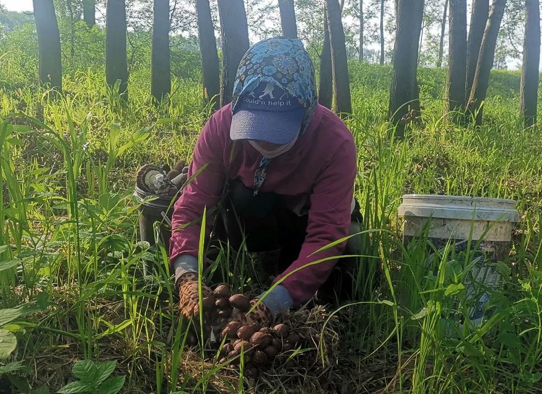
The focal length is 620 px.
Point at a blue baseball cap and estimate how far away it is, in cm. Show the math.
Position in the image: (267, 115)
Edge pixels: (232, 116), (305, 112)
Size in the image = sqrt((305 - 232)**2 + (116 - 112)**2) = 73 px
True size ~ 16.8 cm
Distance from the camera = focal length * true size / size in the image = 620 * 16.8 / 73 = 142.7 cm
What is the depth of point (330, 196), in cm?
151.4
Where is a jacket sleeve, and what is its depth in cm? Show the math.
Position in the image: (199, 197)
Edge pixels: (176, 277), (217, 114)
Size in the image = sqrt((217 - 176)**2 + (277 - 114)**2) = 168 px
True size ~ 43.0 cm
Distance from the camera = focal length * true size / size in the image = 620 * 43.0 / 168 = 158.7 cm
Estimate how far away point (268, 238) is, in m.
1.72
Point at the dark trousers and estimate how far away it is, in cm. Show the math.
Position in the image: (278, 236)
Edge pixels: (225, 202), (352, 282)
Size in the image = sqrt((352 - 225)**2 + (282 - 202)**2) = 150 px
True size ~ 40.9 cm
Distance from the camera = focal length * true size / size in the image = 620 * 40.9 / 150 = 169.1 cm
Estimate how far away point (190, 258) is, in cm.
150.6
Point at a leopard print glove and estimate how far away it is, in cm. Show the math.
Position in the image: (190, 294)
Edge pixels: (188, 318), (192, 272)
Size in the image = sqrt((192 - 188)**2 + (318 - 272)**2) = 46 px
True size ~ 10.3 cm
Distance from the camera = focal length * true size / size in the image = 620 * 10.3 / 46 = 138.8 cm
